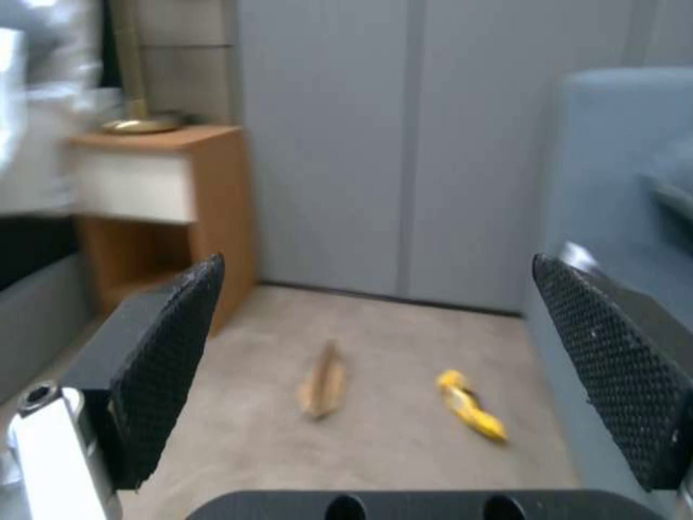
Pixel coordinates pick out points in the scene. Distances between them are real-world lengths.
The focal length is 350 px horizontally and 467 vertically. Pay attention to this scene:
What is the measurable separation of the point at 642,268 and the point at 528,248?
1.519ft

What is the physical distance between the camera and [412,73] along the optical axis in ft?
3.399

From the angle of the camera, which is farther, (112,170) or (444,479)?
(112,170)

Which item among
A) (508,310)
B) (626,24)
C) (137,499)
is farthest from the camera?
(508,310)

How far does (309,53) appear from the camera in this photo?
1080 mm

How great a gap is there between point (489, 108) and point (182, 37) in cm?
99.3

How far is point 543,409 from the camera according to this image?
0.880 meters

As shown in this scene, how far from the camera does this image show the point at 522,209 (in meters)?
1.105

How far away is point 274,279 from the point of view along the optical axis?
140.5 centimetres

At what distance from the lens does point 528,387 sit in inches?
37.44

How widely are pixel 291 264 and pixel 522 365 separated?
83.6 centimetres

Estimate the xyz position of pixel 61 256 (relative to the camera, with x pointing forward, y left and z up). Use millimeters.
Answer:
(1003, 824, 6)

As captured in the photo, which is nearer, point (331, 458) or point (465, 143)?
point (331, 458)

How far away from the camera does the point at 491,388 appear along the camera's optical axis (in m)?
0.946

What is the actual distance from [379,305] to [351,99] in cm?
55.8

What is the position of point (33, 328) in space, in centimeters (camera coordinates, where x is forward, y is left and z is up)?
(91.0, 82.3, -13.7)

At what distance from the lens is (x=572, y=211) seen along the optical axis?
0.899m

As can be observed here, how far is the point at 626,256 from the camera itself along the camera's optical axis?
2.401 feet

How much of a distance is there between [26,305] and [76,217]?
0.229m

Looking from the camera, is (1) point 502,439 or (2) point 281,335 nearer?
(1) point 502,439

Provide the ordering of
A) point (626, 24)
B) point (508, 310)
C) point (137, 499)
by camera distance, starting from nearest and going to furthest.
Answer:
point (137, 499) → point (626, 24) → point (508, 310)

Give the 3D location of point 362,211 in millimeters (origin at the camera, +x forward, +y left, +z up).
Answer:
(1227, -54, 125)

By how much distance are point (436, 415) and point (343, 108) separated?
2.410 ft
